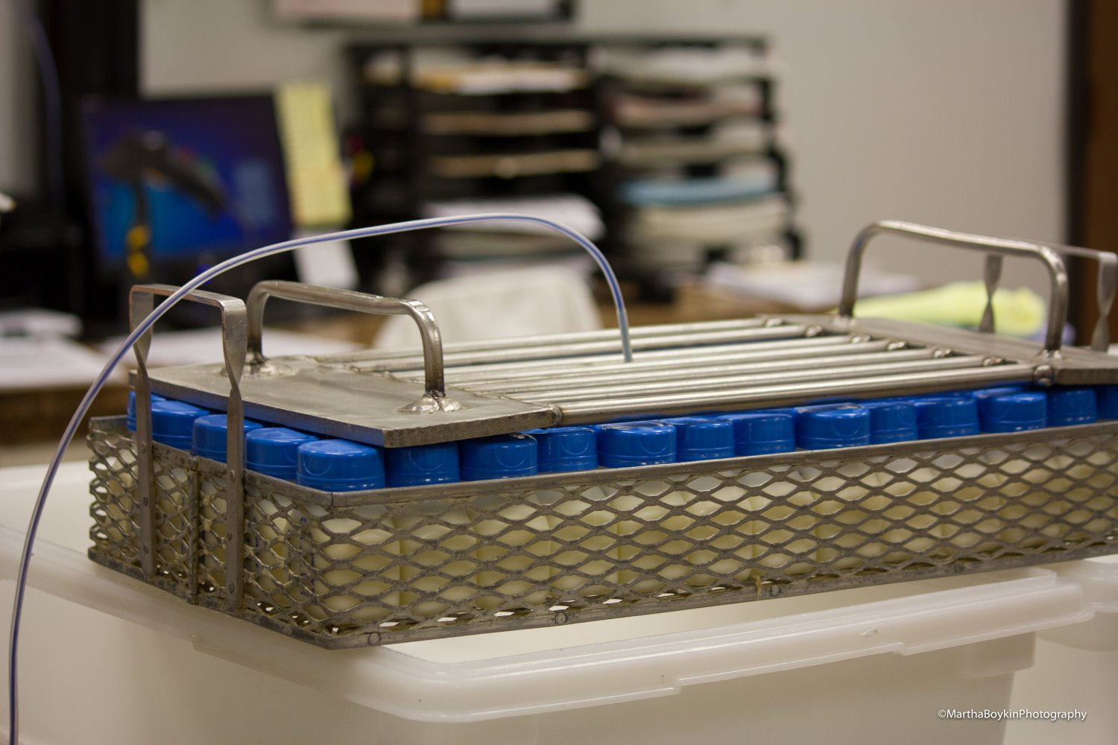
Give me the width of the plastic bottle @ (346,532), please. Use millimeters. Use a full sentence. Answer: The plastic bottle @ (346,532) has a width of 42 mm.
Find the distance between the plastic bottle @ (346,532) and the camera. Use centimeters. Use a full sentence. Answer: The plastic bottle @ (346,532) lies at roughly 110.7 cm from the camera.
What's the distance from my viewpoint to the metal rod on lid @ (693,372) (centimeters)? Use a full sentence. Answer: The camera is separated from the metal rod on lid @ (693,372) by 122.6 cm.
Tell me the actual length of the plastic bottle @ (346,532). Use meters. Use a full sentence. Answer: The actual length of the plastic bottle @ (346,532) is close to 0.101 m.
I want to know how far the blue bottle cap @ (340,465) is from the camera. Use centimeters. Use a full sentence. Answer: The z-distance from the camera to the blue bottle cap @ (340,465) is 110.0 cm.
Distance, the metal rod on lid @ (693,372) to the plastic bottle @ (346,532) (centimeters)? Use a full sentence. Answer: The vector from the metal rod on lid @ (693,372) to the plastic bottle @ (346,532) has a length of 24.9 cm.
